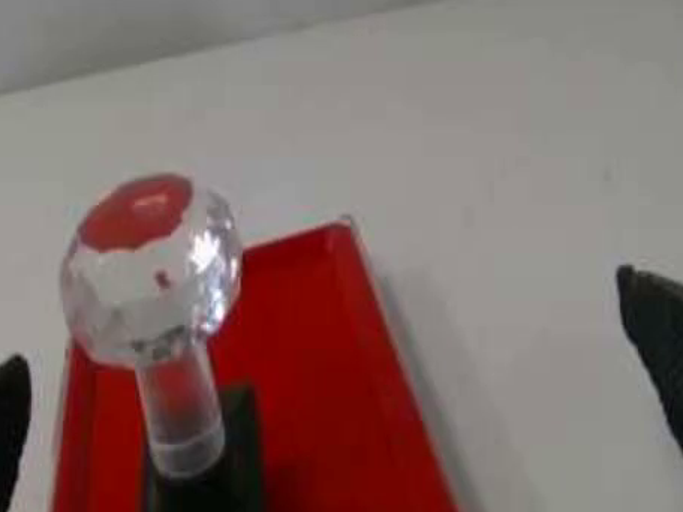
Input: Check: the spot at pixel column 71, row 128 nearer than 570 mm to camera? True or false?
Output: True
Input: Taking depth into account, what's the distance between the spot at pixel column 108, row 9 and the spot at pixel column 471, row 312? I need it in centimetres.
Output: 26.8 cm
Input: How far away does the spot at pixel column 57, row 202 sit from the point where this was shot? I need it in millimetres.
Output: 317 mm
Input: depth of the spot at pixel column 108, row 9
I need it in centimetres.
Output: 40.2 cm
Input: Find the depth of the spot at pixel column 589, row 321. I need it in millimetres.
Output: 228 mm
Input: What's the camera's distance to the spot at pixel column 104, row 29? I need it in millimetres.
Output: 407 mm
